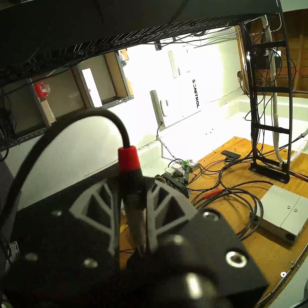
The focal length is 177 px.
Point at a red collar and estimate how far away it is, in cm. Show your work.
Position in the image: (128, 160)
Edges: (125, 148), (130, 170)
Span in pixels = √((130 - 125)² + (170 - 148)²) = 23 px
True span ≈ 1.5 cm
Depth = focal length · true span / span in pixels = 177 · 1.5 / 23 = 11.5 cm
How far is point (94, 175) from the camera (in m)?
1.726
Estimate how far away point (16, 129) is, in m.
1.469
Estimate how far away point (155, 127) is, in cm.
214.4
